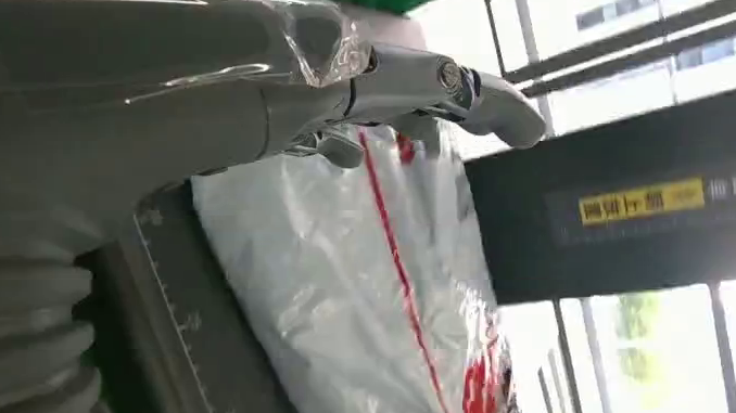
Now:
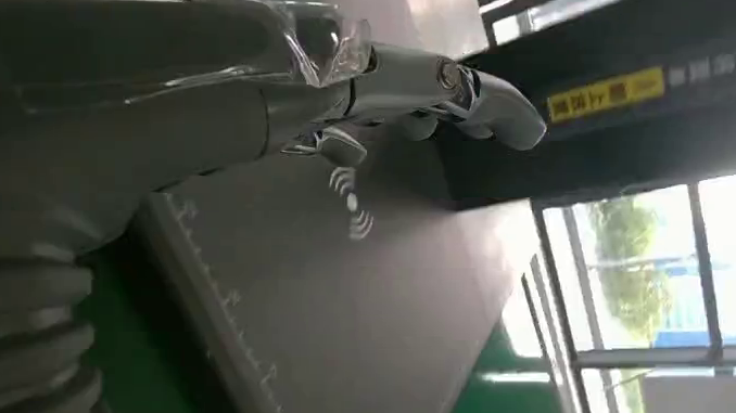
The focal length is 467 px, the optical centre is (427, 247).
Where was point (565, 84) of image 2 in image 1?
[598, 187]
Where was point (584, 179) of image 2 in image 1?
[610, 282]
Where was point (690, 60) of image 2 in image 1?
[735, 173]
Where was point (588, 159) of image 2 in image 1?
[622, 265]
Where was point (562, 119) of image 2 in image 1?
[594, 222]
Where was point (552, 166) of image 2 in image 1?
[581, 268]
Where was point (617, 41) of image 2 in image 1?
[655, 148]
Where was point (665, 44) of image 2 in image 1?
[707, 155]
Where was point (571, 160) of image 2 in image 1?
[603, 265]
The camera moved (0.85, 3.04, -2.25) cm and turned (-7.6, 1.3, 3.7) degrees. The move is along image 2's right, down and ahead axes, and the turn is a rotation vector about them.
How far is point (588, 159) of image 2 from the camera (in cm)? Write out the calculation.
Same point in image 1: (622, 265)
Lens distortion: small
Corrected for the turn = (622, 265) rotated by (7.6, -1.3, -3.7) degrees = (609, 191)
Parallax in y = 191 - 159 = 32 px
Pixels from centre = 191 - 247 = -56 px
Depth = (focal length × move down - pixels from centre × move ahead) / parallax = (467 × 3.04 - (-56) × (-2.25)) / 32 = (1419.68 - 126) / 32 = 1293.68 / 32 = 40.4 cm
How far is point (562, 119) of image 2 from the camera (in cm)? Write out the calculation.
Same point in image 1: (594, 222)
Lens distortion: small
Corrected for the turn = (594, 222) rotated by (7.6, -1.3, -3.7) degrees = (581, 149)
Parallax in y = 149 - 119 = 30 px
Pixels from centre = 149 - 247 = -98 px
Depth = (focal length × move down - pixels from centre × move ahead) / parallax = (467 × 3.04 - (-98) × (-2.25)) / 30 = (1419.68 - 220.5) / 30 = 1199.18 / 30 = 40.0 cm
